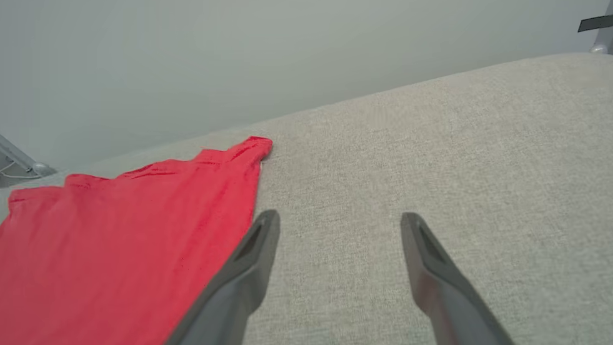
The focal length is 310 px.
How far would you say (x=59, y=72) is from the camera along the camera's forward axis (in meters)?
0.570

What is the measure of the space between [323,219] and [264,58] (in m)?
0.378

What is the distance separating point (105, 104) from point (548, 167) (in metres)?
0.701

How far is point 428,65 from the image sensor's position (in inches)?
20.47

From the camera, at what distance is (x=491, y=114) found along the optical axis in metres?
0.273

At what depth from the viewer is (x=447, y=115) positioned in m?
0.288

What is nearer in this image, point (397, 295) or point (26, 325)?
point (397, 295)

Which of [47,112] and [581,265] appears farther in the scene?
[47,112]

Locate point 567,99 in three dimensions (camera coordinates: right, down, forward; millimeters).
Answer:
(237, -67, 262)

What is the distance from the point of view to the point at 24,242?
12.94 inches

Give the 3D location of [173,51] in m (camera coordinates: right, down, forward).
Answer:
(-0.218, -0.198, 0.529)

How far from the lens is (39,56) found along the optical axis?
1.799 feet

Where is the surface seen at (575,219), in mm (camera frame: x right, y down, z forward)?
(175, 30, 183)

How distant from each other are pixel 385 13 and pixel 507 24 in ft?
0.638

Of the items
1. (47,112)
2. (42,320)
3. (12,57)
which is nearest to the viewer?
(42,320)

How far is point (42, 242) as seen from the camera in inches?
12.53

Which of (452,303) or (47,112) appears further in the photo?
(47,112)

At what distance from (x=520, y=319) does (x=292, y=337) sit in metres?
0.131

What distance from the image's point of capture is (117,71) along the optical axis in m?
0.562

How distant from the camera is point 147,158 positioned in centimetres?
39.0

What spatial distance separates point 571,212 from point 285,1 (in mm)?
442

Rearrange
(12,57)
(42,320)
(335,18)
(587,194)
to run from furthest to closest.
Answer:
(12,57) → (335,18) → (42,320) → (587,194)

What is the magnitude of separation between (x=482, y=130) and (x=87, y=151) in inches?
30.86
